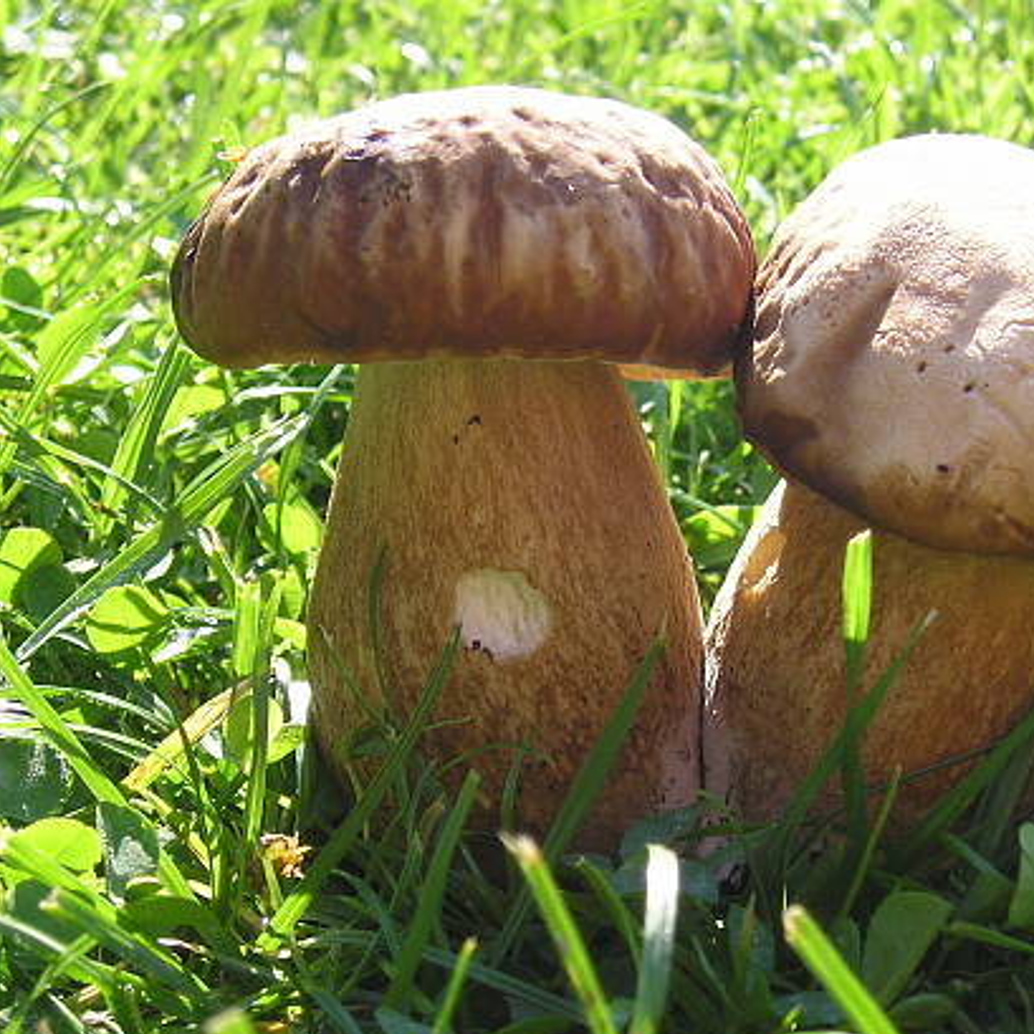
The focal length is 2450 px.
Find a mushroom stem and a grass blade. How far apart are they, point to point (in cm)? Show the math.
Mushroom stem: at (511, 582), depth ≈ 45.1 cm
Grass blade: at (431, 896), depth ≈ 38.3 cm
Gap in the image plane ≈ 4.8 cm
Depth gap = 45.1 − 38.3 = 6.8 cm
Total distance = √(gap in the image plane² + depth gap²) = √(4.8² + 6.8²) = 8.3 cm
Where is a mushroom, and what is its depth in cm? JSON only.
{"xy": [491, 413], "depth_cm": 44.6}
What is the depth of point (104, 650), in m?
0.474
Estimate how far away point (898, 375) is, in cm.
40.0
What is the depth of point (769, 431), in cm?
41.7
